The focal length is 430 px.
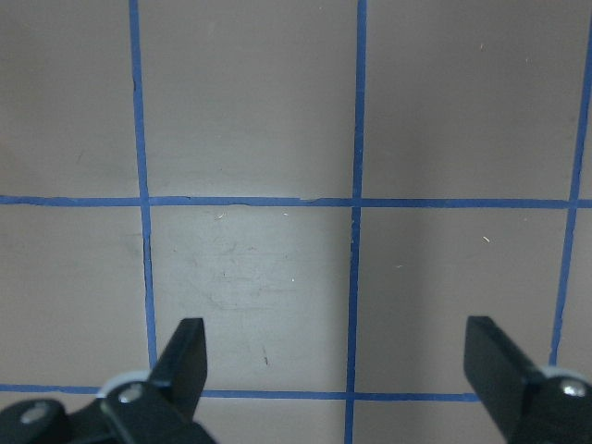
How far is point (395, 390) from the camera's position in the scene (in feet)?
1.734

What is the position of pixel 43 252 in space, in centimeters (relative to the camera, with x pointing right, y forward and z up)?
(-30.6, 50.6, -3.8)

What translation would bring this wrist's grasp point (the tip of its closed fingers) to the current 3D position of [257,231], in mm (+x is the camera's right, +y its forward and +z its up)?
(-64, 337, 26)

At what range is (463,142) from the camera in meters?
0.472

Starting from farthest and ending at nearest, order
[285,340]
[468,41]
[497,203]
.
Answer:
[285,340] > [497,203] > [468,41]

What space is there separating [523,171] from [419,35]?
0.186 m

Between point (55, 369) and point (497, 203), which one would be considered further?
point (55, 369)

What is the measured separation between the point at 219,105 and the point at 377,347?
0.334 m

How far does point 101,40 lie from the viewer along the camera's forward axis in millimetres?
461

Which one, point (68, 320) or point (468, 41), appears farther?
point (68, 320)

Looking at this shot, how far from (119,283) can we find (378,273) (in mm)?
305

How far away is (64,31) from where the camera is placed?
0.460 metres

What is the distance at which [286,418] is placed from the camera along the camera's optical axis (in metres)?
0.539

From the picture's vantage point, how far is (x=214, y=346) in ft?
1.718

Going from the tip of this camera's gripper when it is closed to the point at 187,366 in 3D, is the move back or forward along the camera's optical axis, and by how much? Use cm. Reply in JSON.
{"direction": "back", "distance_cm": 3.8}

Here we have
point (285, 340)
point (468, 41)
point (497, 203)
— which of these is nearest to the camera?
point (468, 41)

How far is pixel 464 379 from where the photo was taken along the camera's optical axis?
524 mm

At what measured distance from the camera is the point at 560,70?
456mm

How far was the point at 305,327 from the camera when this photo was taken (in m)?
0.517

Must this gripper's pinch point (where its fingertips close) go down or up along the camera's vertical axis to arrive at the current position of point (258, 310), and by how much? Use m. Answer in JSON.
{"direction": "down", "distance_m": 0.068}

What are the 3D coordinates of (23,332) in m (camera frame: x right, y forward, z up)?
(-0.341, 0.525, -0.137)

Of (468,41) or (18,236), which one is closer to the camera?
(468,41)

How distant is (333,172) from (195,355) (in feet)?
1.211

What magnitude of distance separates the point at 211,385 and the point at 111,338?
0.134 metres

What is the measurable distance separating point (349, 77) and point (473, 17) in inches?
5.55

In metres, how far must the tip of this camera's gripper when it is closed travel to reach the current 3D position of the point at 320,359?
0.387

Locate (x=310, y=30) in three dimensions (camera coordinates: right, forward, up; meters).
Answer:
(0.007, 0.455, 0.199)
